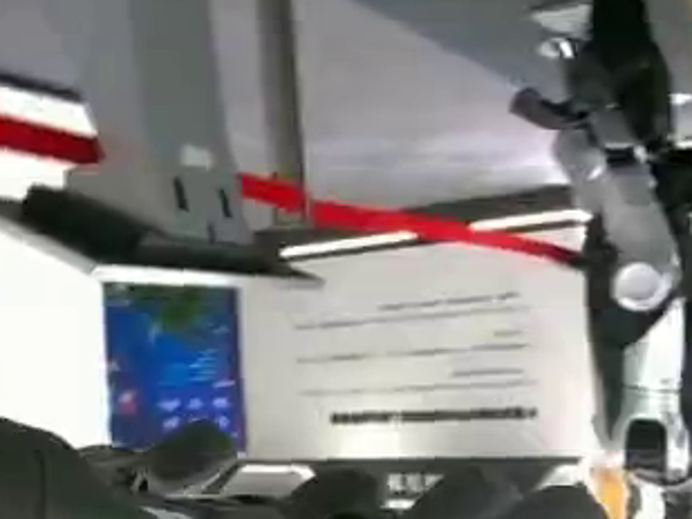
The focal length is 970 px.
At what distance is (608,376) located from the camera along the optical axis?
1.682 meters

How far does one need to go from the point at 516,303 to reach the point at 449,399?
94.7cm

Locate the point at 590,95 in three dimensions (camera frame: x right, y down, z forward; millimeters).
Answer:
(435, -294, 1723)

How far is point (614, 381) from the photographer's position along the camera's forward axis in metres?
1.668

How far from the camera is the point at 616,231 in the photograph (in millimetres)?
1651

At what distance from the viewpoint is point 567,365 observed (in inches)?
289.32

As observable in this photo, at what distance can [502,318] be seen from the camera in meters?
7.582

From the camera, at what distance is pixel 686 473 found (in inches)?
64.35

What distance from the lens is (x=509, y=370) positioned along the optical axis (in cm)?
754.5

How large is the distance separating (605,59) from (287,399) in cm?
687.6

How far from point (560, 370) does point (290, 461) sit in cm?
252.7

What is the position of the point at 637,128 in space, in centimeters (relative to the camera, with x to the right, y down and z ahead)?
(53.4, -24.1, 177.1)

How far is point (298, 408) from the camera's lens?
27.499 ft

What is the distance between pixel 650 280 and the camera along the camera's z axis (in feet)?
5.343

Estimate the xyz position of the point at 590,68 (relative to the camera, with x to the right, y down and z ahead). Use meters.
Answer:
(0.445, -0.350, 1.761)
